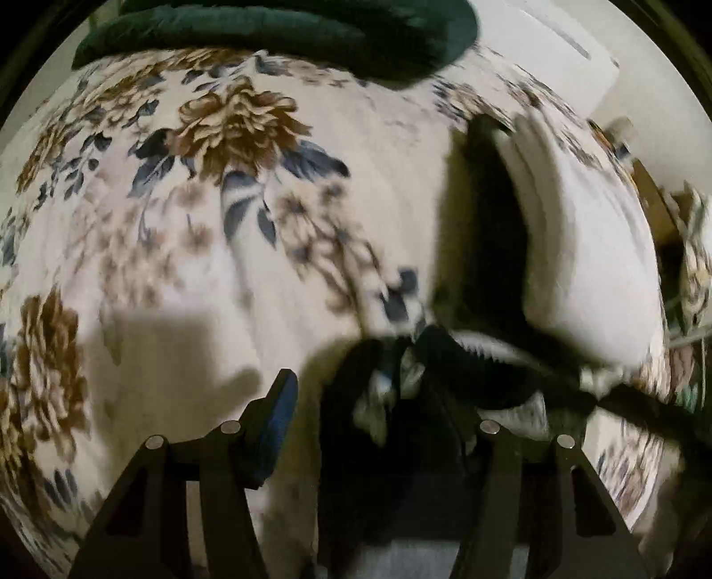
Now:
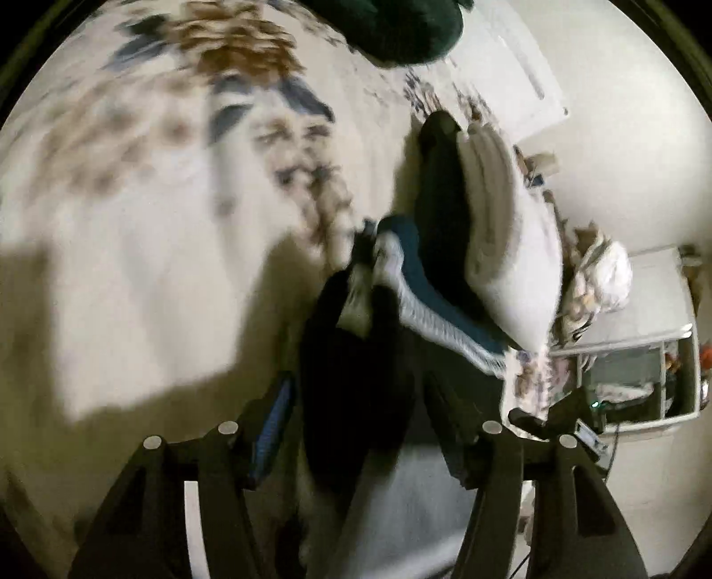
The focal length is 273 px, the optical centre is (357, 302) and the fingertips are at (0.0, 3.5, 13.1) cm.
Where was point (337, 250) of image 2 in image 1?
[369, 314]
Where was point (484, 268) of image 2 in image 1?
[540, 303]
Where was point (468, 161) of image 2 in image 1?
[513, 167]
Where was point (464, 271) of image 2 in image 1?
[523, 307]
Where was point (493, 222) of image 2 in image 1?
[547, 237]
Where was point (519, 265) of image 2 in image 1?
[576, 290]
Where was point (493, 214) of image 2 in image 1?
[547, 224]
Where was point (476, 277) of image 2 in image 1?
[534, 315]
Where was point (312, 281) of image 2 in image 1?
[343, 351]
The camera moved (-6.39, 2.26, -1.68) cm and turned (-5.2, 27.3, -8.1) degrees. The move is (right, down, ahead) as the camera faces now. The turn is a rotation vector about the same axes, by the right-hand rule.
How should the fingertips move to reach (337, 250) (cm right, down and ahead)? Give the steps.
In image 1: (369, 314)
Lens distortion: small
Corrected for the turn = (369, 314) rotated by (5.2, -27.3, 8.1) degrees = (231, 280)
Shift in x = 231 - 337 = -106 px
Pixels from centre = 231 - 357 = -126 px
Depth = (focal length * move right - pixels from centre * move ahead) / shift = (273 * (-6.39) - (-126) * (-1.68)) / (-106) = (-1744.47 - 211.68) / (-106) = -1956.15 / (-106) = 18.5 cm
Right of the camera = (x - centre x) * depth / focal length = (337 - 357) * 18.5 / 273 = -1.4 cm
Down from the camera = (y - centre y) * depth / focal length = (250 - 302) * 18.5 / 273 = -3.5 cm
From the fingertips = (right, down, depth) - fingertips = (-1.4, -3.5, 18.5) - (0.0, 3.5, 13.1) = (-1.4, -7.0, 5.4) cm
Would closing now pinch that exact spot? no
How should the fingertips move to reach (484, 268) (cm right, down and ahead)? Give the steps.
In image 1: (540, 303)
Lens distortion: too large to triangulate
Depth ≈ 19.8 cm
Right of the camera ≈ 10.1 cm
Down from the camera ≈ -2.7 cm
From the fingertips = (right, down, depth) - fingertips = (10.1, -2.7, 19.8) - (0.0, 3.5, 13.1) = (10.1, -6.2, 6.7) cm
Would closing now pinch that exact spot? no
